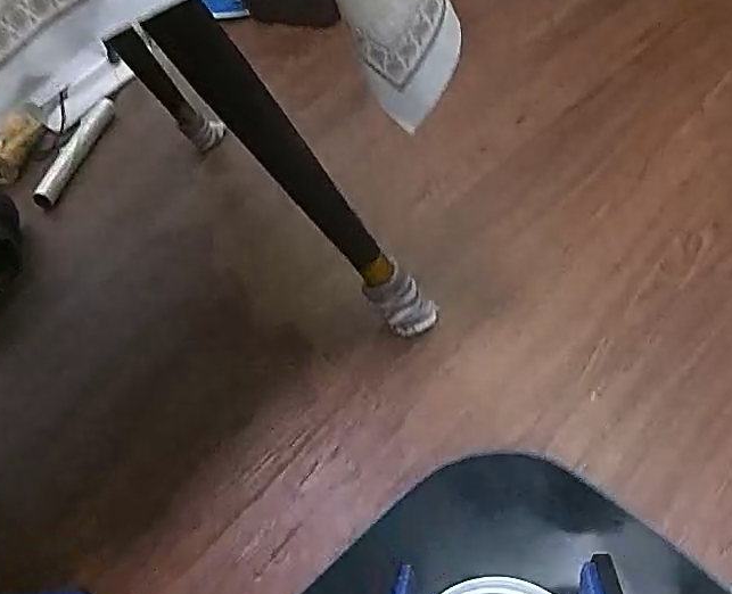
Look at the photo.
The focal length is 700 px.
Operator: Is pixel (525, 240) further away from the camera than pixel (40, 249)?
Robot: Nope.
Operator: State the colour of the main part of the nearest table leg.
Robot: Very dark brown or black
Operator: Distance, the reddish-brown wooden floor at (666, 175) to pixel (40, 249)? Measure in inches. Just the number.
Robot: 37.2
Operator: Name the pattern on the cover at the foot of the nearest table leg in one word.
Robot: Striped
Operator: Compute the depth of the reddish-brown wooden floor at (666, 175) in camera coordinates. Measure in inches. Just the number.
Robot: 29.1
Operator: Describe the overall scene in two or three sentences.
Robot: The camera looks down at an indoor floor beneath the edge of a table draped with a cloth, with table legs wearing small fabric covers on their feet. Several items lie in the upper left, including a silvery tube-like object. Part of the gripper is visible along the bottom edge.
